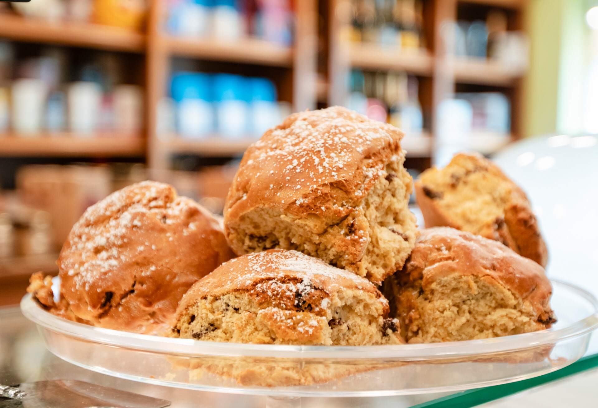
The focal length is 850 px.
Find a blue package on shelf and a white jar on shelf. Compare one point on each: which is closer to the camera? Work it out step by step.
Blue package on shelf: at (193, 104), depth ≈ 242.0 cm
White jar on shelf: at (27, 105), depth ≈ 214.9 cm
Comparison: 214.9 < 242.0
Answer: white jar on shelf
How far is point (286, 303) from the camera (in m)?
1.13
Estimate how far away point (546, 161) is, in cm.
154.8
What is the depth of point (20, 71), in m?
2.20
